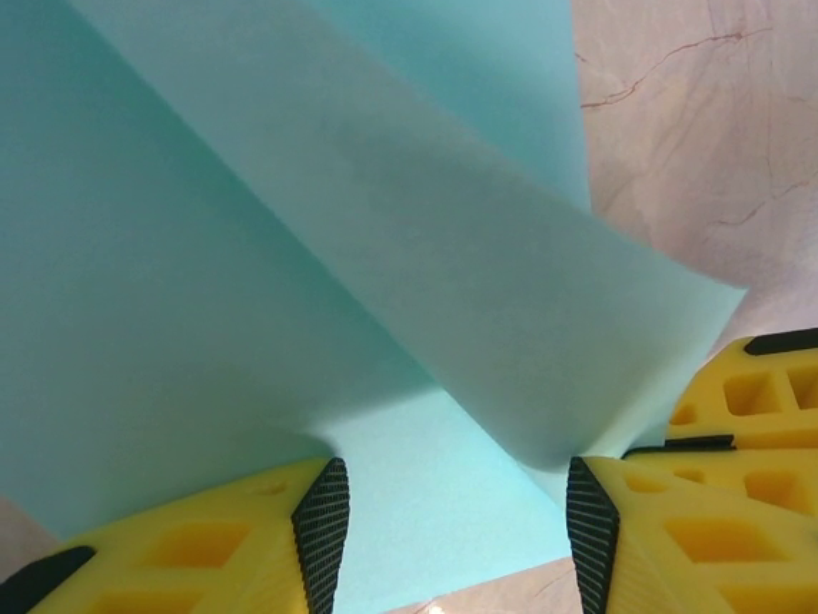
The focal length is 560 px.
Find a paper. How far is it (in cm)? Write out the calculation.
Position in the image: (186, 305)
Edge pixels: (135, 507), (395, 76)
Apparent span = sqrt((395 - 135)^2 + (507 - 76)^2) = 503 px
Real span: about 6.6 cm
Distance from the camera = focal length * real span / apparent span = 560 * 6.6 / 503 = 7.3 cm
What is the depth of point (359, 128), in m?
0.072
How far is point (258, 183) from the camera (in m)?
0.067
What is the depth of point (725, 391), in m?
0.124
